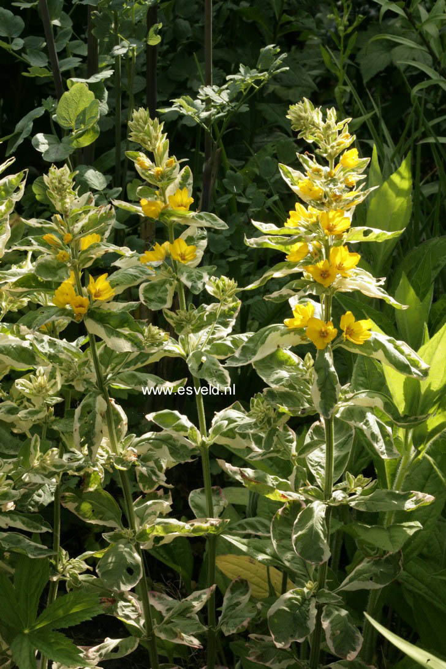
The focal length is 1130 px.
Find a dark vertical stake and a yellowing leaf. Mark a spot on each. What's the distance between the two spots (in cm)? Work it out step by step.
Dark vertical stake: at (90, 73), depth ≈ 153.6 cm
Yellowing leaf: at (252, 574), depth ≈ 140.9 cm
Offset across the image ≈ 68.9 cm
Depth offset = 153.6 − 140.9 = 12.7 cm
Total distance = √(offset across the image² + depth offset²) = √(68.9² + 12.7²) = 70.1 cm
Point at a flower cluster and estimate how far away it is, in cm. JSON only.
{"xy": [327, 328], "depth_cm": 109.7}
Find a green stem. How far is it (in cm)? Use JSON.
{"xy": [375, 594], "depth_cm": 128.5}
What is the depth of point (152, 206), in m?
1.167
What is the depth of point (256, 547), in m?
1.256
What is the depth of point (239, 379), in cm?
168.3
